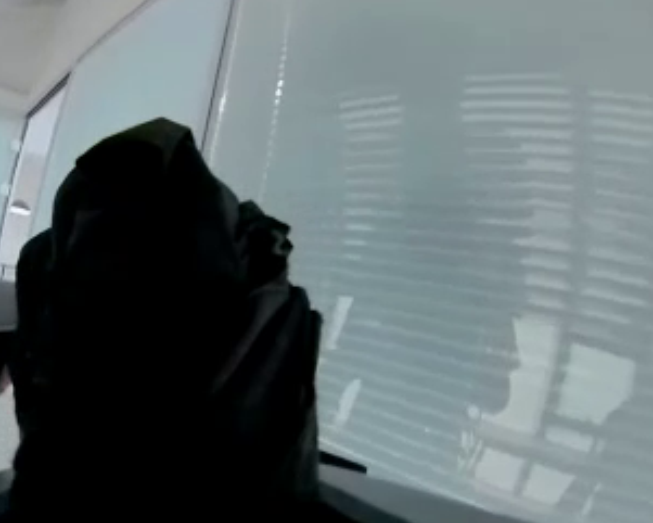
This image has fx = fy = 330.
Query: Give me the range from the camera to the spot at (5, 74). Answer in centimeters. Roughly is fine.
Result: Maybe 152 centimeters.
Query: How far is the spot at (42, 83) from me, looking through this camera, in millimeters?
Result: The spot at (42, 83) sits about 1555 millimeters away.
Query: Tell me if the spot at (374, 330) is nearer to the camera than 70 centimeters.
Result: yes
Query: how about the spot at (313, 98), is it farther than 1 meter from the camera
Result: no
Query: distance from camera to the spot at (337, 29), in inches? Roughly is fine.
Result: Looks like 25 inches.
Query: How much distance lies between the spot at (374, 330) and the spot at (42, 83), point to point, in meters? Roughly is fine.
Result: Straight line: 2.57 meters.
